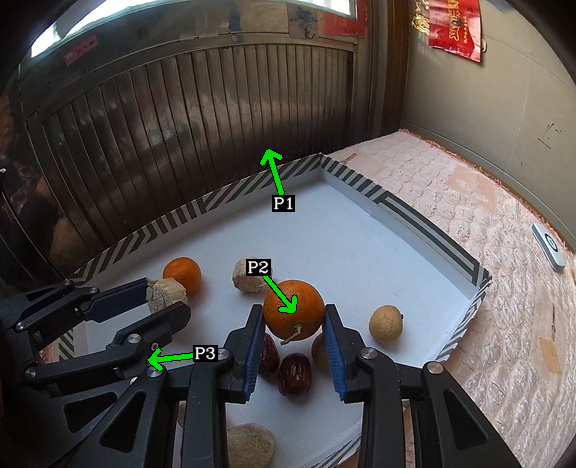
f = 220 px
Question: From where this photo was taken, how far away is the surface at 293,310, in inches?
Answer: 4.0 inches

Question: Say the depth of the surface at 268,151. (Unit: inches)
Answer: 15.4 inches

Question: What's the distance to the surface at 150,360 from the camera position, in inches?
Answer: 5.1 inches

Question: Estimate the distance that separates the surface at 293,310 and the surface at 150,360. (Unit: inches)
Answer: 4.8 inches

